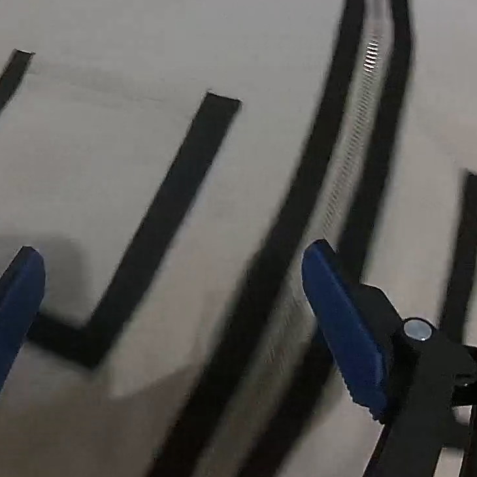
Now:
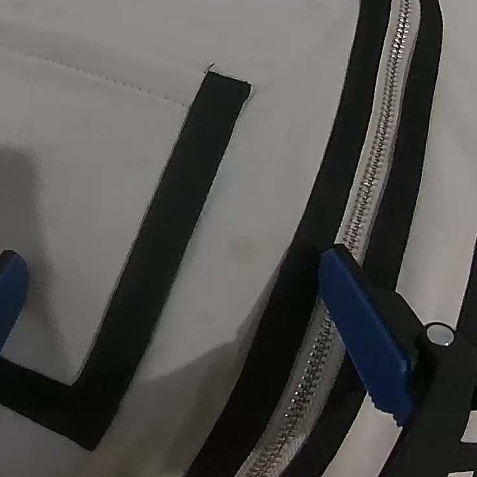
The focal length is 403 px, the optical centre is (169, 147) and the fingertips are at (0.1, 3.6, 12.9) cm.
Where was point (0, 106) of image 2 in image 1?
[45, 126]
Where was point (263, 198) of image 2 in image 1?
[245, 192]
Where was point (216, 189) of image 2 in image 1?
[206, 188]
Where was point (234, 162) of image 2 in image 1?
[222, 165]
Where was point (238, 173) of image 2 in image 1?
[225, 172]
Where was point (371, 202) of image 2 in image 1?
[345, 195]
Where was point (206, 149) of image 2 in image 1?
[201, 155]
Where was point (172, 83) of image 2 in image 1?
[179, 102]
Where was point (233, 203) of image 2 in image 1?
[220, 200]
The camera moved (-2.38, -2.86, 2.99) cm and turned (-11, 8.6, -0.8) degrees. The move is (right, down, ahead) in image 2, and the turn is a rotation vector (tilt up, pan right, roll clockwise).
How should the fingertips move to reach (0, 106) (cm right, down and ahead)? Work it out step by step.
Same point in image 1: (45, 126)
Lens distortion: large, but it has little effect on this depth
Without the rotation = (45, 126) rotated by (11, -8.6, 0.8) degrees = (-29, 40)
Disparity in y = 40 - 106 = -66 px
Pixels from centre = 40 - 147 = -107 px
Depth = (focal length · move down - pixels from centre · move ahead) / disparity = (403 · (-2.86) - (-107) · 2.99) / (-66) = (-1152.58 - (-319.93)) / (-66) = -832.65 / (-66) = 12.6 cm
Right of the camera ≈ -5.7 cm
Down from the camera ≈ -1.4 cm
From the fingertips = (right, down, depth) - fingertips = (-5.7, -1.4, 12.6) - (0.1, 3.6, 12.9) = (-5.8, -5.0, -0.3) cm
Is that point where the fingertips would close? no
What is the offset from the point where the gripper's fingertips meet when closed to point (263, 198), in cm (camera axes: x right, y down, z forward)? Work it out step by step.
Same point in image 1: (245, 192)
Lens distortion: small
Without the rotation = (245, 192) rotated by (11, -8.6, 0.8) degrees = (183, 115)
Disparity in y = 115 - 198 = -83 px
Pixels from centre = 115 - 147 = -32 px
Depth = (focal length · move down - pixels from centre · move ahead) / disparity = (403 · (-2.86) - (-32) · 2.99) / (-83) = (-1152.58 - (-95.68)) / (-83) = -1056.9 / (-83) = 12.7 cm
Right of the camera = (x - centre x) · depth / focal length = (263 - 169) · 12.7 / 403 = 3.0 cm
Down from the camera = (y - centre y) · depth / focal length = (198 - 147) · 12.7 / 403 = 1.6 cm
From the fingertips = (right, down, depth) - fingertips = (3.0, 1.6, 12.7) - (0.1, 3.6, 12.9) = (2.9, -2.0, -0.2) cm
Is that point where the fingertips would close? no
